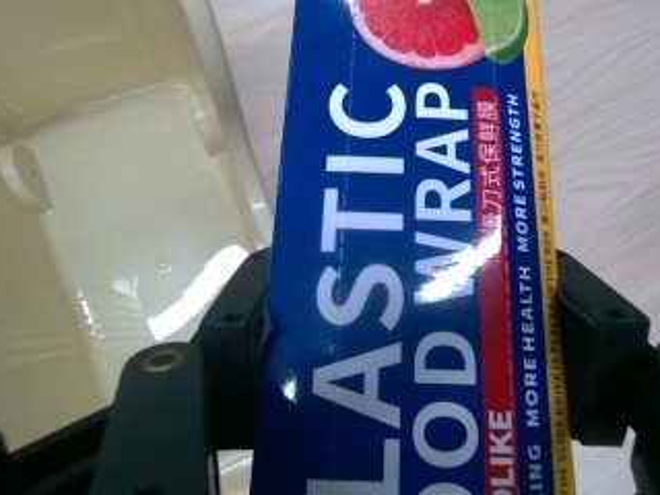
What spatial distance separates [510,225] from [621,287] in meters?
0.384

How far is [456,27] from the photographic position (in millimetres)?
97

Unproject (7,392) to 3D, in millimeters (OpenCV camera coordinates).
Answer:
(-166, 75, 241)

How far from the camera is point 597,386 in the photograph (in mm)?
72

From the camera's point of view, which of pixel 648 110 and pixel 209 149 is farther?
pixel 648 110

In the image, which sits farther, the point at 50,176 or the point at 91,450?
the point at 50,176

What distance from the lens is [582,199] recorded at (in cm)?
39.6

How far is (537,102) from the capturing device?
0.091 metres

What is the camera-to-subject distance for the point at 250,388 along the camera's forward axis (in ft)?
0.249

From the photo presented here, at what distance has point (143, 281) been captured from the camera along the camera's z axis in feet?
1.145

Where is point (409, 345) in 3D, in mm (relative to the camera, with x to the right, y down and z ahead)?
(14, 17, 79)

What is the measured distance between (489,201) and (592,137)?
40.0 cm

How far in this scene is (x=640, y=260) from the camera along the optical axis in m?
0.393

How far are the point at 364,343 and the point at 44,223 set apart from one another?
347 millimetres

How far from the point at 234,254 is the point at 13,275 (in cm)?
13.9

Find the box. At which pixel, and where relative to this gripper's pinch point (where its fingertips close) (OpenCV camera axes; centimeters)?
(409, 238), offset (-0.3, -0.9, -2.9)

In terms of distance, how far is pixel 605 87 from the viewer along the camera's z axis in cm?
41.5

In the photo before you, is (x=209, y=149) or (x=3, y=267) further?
(x=209, y=149)
